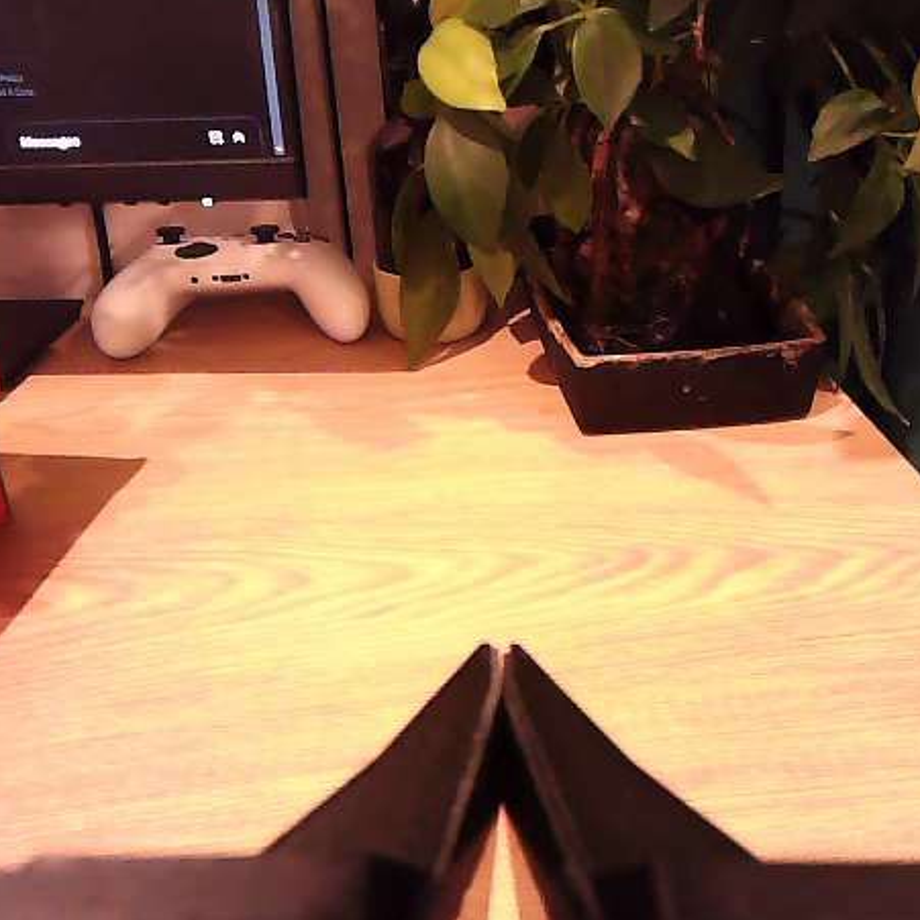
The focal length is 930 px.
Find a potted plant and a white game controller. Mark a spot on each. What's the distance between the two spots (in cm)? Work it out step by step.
Potted plant: at (561, 145), depth ≈ 41.7 cm
White game controller: at (176, 272), depth ≈ 55.4 cm
Difference in the image plane ≈ 22.0 cm
Depth difference = 55.4 − 41.7 = 13.7 cm
Distance = √(difference in the image plane² + depth difference²) = √(22.0² + 13.7²) = 25.9 cm
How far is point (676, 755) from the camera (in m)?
0.285
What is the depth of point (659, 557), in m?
0.370
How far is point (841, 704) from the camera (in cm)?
30.1
